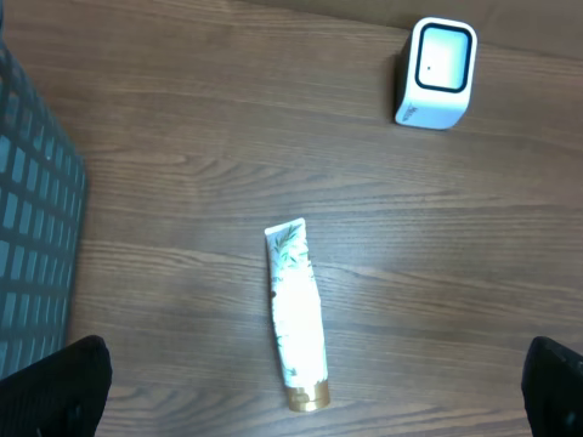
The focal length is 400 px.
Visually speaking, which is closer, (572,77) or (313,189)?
(313,189)

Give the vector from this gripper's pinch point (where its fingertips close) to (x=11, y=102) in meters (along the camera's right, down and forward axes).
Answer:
(-0.213, -0.121, 0.208)

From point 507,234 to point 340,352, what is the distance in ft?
0.94

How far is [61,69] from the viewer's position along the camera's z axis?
1.764ft

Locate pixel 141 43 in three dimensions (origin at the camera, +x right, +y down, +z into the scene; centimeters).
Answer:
(-20.8, -24.4, 55.7)

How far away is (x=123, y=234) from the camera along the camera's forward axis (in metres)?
0.49

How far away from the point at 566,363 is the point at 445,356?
47.0 cm

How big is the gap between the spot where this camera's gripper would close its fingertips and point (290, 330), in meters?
0.36

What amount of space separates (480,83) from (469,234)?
0.24 m

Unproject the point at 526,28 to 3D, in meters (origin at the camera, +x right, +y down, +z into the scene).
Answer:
(0.353, -0.286, 0.570)

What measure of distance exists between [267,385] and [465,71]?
0.47m

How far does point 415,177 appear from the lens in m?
0.55

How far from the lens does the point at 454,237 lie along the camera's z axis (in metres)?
0.53

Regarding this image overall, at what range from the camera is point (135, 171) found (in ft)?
1.69

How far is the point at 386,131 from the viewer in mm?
558

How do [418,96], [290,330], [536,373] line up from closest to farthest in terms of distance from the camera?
[536,373] → [290,330] → [418,96]

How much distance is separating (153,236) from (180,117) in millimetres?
164

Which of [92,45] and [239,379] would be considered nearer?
[239,379]

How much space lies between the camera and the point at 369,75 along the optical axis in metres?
0.58

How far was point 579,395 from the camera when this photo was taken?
0.219 feet

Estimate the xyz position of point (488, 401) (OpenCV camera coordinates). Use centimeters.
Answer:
(25.1, 23.3, 48.5)

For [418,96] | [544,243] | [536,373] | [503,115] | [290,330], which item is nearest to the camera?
[536,373]

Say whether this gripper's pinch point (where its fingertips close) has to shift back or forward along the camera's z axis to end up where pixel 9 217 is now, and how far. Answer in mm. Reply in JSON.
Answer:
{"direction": "forward", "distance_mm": 214}

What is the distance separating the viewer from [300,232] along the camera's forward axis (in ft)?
1.51

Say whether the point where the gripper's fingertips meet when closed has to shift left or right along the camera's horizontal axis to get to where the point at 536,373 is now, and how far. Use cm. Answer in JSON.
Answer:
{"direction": "right", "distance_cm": 4.8}

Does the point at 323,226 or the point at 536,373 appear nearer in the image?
the point at 536,373

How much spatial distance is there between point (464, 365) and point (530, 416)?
0.47 meters
